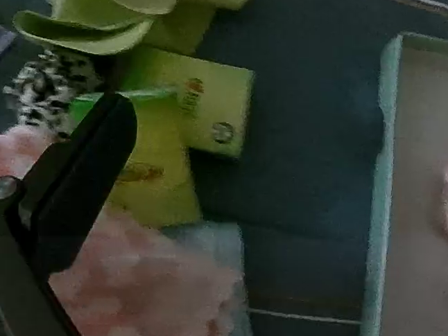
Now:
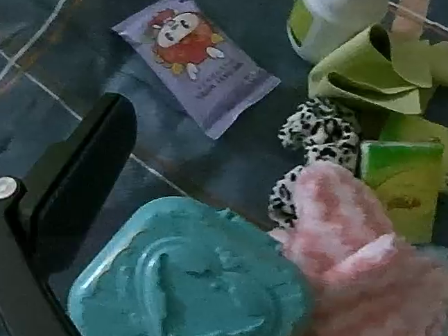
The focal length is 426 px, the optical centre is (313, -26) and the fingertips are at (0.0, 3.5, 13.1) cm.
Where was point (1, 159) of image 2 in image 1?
out of view
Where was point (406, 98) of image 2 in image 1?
[133, 31]
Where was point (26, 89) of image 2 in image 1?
out of view
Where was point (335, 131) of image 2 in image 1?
[46, 87]
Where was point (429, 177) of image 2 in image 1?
[164, 133]
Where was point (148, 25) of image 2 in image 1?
out of view
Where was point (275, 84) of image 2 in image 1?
[10, 41]
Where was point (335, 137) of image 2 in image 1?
[47, 95]
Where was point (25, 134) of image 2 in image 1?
out of view
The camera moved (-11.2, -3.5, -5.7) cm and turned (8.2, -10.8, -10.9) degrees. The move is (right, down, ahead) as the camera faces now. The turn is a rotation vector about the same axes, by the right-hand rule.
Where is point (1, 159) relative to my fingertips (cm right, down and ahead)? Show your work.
In image 1: out of view, so can't triangulate
Depth by eye ≈ 17.7 cm
Right of the camera ≈ -17.8 cm
Down from the camera ≈ 10.6 cm
From the fingertips = (right, down, depth) - fingertips = (-17.8, 10.6, 17.7) - (0.0, 3.5, 13.1) = (-17.8, 7.1, 4.6) cm
Would the fingertips close on that exact spot? no
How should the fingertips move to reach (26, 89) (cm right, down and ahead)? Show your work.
In image 1: out of view, so can't triangulate
Depth by eye ≈ 21.2 cm
Right of the camera ≈ -17.7 cm
Down from the camera ≈ 7.1 cm
From the fingertips = (right, down, depth) - fingertips = (-17.7, 7.1, 21.2) - (0.0, 3.5, 13.1) = (-17.7, 3.6, 8.1) cm
Would the fingertips close on that exact spot? no
